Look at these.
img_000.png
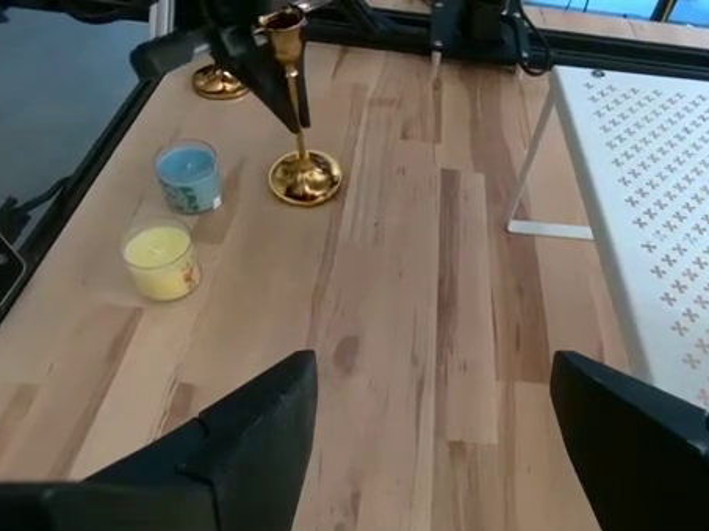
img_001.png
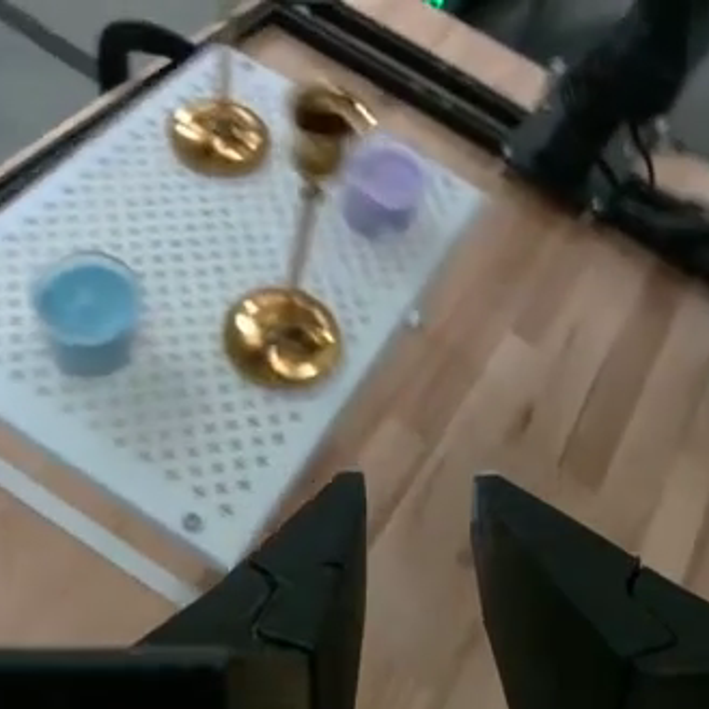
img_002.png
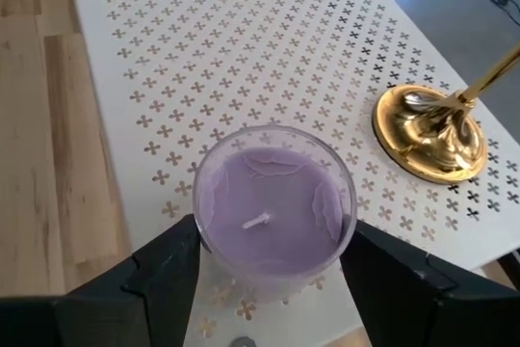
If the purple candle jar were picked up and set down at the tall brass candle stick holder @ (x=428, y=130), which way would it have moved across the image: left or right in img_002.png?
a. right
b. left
a. right
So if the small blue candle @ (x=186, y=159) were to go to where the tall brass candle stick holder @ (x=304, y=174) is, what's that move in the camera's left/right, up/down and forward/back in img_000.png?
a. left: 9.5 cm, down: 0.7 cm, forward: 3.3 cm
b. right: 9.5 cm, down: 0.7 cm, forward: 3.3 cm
b. right: 9.5 cm, down: 0.7 cm, forward: 3.3 cm
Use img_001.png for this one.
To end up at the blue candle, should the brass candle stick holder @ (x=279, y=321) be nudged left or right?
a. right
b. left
b. left
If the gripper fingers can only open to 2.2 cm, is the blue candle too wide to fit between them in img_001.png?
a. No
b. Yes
b. Yes
